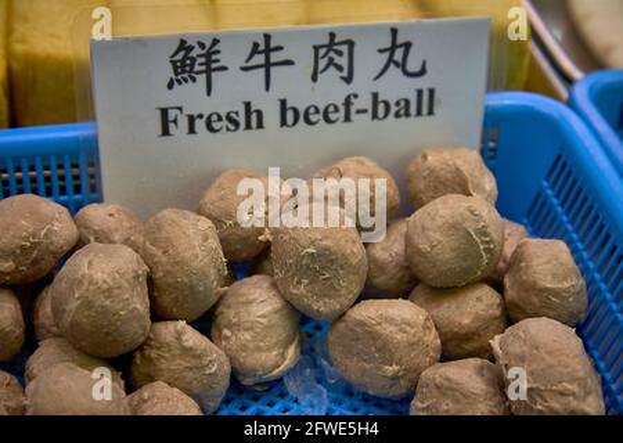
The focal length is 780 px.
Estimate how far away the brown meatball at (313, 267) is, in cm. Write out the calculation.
Opposite edges: (271, 268), (368, 268)
True size ≈ 4.2 cm
Size in pixels = 368 − 271 = 97 px
Distance = focal length × true size ÷ size in pixels = 780 × 4.2 ÷ 97 = 33.8 cm
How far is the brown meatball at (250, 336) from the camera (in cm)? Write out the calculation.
Opposite edges: (255, 274), (255, 384)
True size ≈ 4.9 cm
Size in pixels = 384 − 274 = 110 px
Distance = focal length × true size ÷ size in pixels = 780 × 4.9 ÷ 110 = 34.7 cm
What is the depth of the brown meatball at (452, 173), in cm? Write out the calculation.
Opposite edges: (406, 182), (495, 179)
True size ≈ 4.5 cm
Size in pixels = √((495 − 406)² + (182 − 179)²) = 89 px
Distance = focal length × true size ÷ size in pixels = 780 × 4.5 ÷ 89 = 39.4 cm
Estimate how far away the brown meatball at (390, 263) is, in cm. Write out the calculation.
Opposite edges: (395, 220), (395, 297)
True size ≈ 3.7 cm
Size in pixels = 297 − 220 = 77 px
Distance = focal length × true size ÷ size in pixels = 780 × 3.7 ÷ 77 = 37.5 cm
